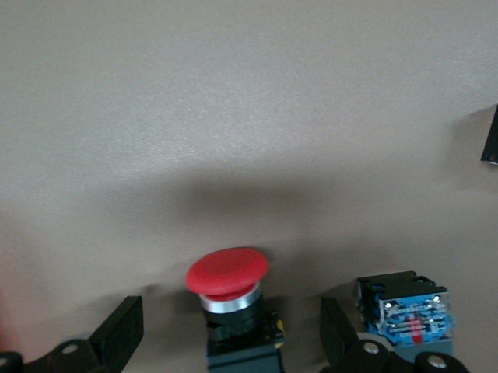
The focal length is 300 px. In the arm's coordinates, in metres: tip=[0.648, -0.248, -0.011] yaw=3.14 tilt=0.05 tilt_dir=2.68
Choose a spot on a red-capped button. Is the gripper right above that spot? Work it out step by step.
Red-capped button: at (227, 275)
Where the gripper would land: (232, 303)
Error right in the picture ≈ -0.001 m
Error up in the picture ≈ 0.024 m
Picture right, in the arm's axes = (cos(yaw), sin(yaw)) = (cos(3.14), sin(3.14)) = (-1.000, 0.002)
Picture up, in the arm's axes = (-sin(yaw), cos(yaw)) = (-0.002, -1.000)
Move = error right × picture right + error up × picture up = -0.001 × (-1.000, 0.002) + 0.024 × (-0.002, -1.000) = (0.001, -0.024) m
New position = tip + move = (0.648, -0.248) + (0.001, -0.024) = (0.649, -0.272) m
Length of the move = √(0.001² + (-0.024)²) = 0.024 m
Lined up (within 0.02 m)? 0.024 ≥ 0.02, so no
